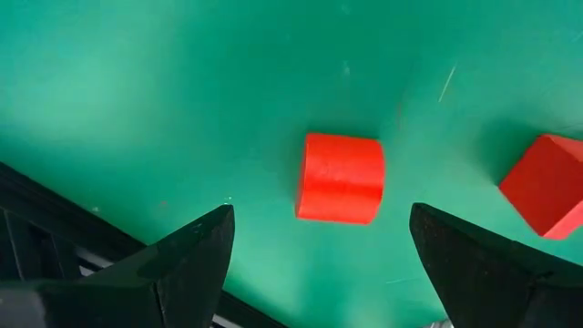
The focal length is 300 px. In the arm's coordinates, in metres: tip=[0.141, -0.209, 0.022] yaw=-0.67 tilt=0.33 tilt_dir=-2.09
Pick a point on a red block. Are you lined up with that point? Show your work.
Red block: at (339, 178)
Where the gripper would land: (320, 215)
Error right in the picture: about 0.006 m
Error up in the picture: about 0.016 m
Picture right, in the arm's axes = (cos(yaw), sin(yaw)) = (cos(-0.67), sin(-0.67)) = (0.784, -0.621)
Picture up, in the arm's axes = (-sin(yaw), cos(yaw)) = (0.621, 0.784)
Move = error right * picture right + error up * picture up = 0.006 * (0.784, -0.621) + 0.016 * (0.621, 0.784) = (0.015, 0.009) m
Goal = tip + move = (0.141, -0.209) + (0.015, 0.009) = (0.156, -0.200) m
Length of the move = sqrt(0.015^2 + 0.009^2) = 0.017 m
Lined up (within 0.02 m)? 0.017 < 0.02, so yes
